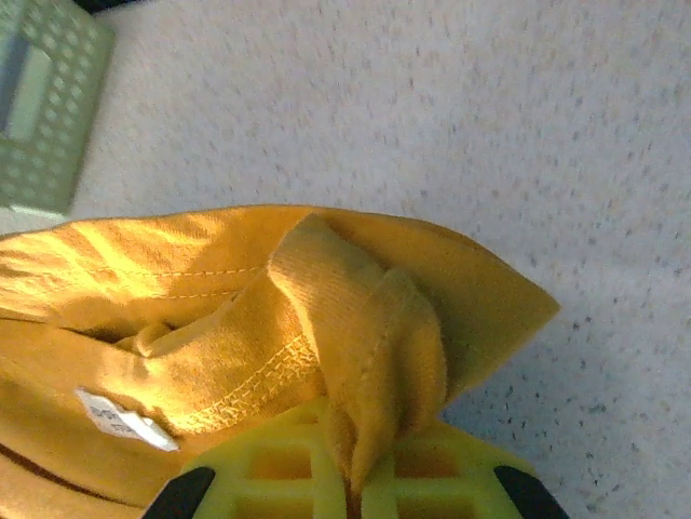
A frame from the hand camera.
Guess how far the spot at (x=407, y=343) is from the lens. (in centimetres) 6.3 centimetres.
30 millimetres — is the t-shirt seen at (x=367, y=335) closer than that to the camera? No.
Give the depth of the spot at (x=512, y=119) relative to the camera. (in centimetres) 22.8 centimetres.
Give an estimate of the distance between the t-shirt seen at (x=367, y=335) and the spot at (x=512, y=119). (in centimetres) 20.8 centimetres.
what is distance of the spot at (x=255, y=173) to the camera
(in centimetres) 30.7 centimetres.
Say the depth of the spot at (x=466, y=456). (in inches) 2.6 inches.
